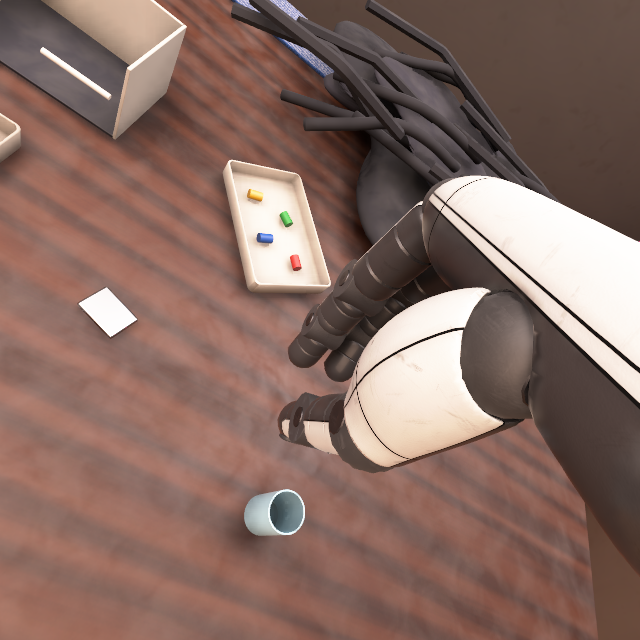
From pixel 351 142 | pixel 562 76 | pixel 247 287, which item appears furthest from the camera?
pixel 562 76

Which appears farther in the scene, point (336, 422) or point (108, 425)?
point (108, 425)

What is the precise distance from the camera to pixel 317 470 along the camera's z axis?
454 mm

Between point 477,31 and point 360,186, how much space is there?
1315 millimetres

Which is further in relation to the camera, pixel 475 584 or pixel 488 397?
pixel 475 584

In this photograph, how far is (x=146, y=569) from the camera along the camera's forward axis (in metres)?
0.339

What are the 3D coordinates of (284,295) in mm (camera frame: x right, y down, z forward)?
(-44, -31, 526)

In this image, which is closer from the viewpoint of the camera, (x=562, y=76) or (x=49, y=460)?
(x=49, y=460)

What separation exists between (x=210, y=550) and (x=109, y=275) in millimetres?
275

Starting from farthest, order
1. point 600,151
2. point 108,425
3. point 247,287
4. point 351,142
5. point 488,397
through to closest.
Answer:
point 600,151 > point 351,142 > point 247,287 > point 108,425 > point 488,397

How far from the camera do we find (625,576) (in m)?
1.508

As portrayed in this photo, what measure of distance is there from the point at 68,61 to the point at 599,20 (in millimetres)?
1681

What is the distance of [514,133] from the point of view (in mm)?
1751

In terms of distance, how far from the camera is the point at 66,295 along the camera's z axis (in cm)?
39.0

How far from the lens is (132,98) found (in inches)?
18.03

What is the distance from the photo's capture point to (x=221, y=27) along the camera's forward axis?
0.678 m

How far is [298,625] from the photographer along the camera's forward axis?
0.382m

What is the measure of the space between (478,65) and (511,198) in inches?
72.00

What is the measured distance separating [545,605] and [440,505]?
205mm

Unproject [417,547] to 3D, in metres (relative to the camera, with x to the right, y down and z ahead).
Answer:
(0.112, 0.260, 0.482)

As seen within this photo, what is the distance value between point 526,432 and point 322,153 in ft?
1.834

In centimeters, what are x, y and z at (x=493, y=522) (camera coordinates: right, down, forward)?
(23.1, 26.9, 56.1)

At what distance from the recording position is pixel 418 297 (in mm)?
224
